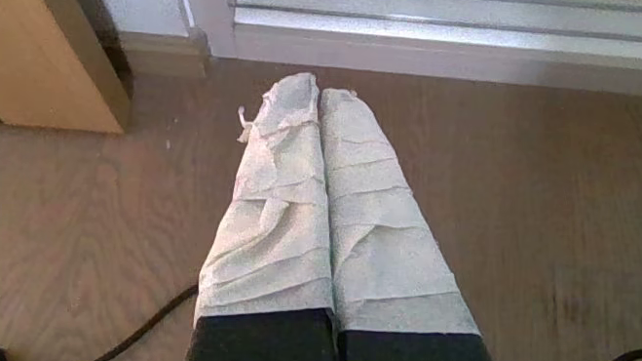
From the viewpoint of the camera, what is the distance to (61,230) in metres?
0.727

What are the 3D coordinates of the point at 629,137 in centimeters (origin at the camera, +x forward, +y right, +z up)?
(79.9, 36.9, 5.4)

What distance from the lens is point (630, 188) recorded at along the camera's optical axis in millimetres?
778

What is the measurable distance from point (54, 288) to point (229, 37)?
1.186 ft

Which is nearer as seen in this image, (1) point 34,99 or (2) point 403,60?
(1) point 34,99

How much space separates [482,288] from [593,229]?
0.148m

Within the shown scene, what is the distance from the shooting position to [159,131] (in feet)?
2.536

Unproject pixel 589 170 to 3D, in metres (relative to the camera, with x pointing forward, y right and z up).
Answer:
(0.783, 0.315, 0.014)

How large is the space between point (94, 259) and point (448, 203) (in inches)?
16.42

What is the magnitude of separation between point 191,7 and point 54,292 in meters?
0.360

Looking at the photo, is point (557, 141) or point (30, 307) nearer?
point (30, 307)

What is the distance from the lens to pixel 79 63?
1.909ft

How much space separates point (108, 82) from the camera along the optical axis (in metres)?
0.669

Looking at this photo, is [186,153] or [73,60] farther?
[186,153]

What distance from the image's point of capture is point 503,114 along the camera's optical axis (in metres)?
0.802

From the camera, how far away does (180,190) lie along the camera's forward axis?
74.9 centimetres

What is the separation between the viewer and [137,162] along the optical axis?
0.758 m
